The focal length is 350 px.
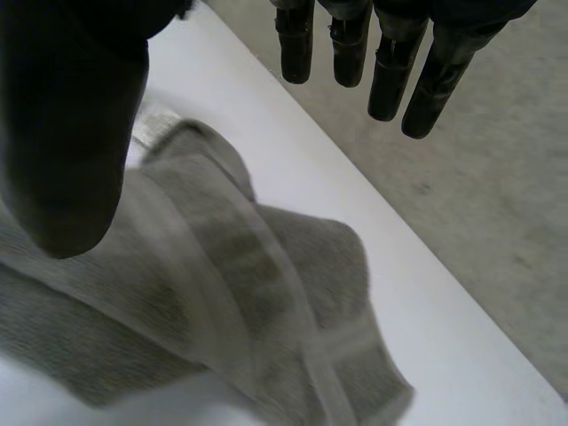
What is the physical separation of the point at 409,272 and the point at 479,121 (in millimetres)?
295

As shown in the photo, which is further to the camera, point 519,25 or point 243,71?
point 243,71

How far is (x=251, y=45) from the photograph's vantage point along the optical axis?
2.877 feet

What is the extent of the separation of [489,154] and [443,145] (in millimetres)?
79

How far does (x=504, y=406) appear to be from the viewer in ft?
1.64

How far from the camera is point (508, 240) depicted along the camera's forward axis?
607 millimetres

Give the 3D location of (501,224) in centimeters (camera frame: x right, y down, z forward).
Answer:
(38.9, 2.6, 61.0)

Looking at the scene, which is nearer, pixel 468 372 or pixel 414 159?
pixel 468 372

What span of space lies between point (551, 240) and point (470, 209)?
129mm

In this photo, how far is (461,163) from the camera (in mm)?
636

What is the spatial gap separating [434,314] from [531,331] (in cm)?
20.9

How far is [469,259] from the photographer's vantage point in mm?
649

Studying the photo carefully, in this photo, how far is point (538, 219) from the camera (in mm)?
579

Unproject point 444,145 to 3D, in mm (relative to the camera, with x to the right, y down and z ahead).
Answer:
(304, -121, 649)

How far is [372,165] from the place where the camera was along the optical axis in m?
0.73

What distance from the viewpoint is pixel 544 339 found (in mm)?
594

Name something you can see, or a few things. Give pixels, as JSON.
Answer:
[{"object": "towel", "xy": [223, 284]}]
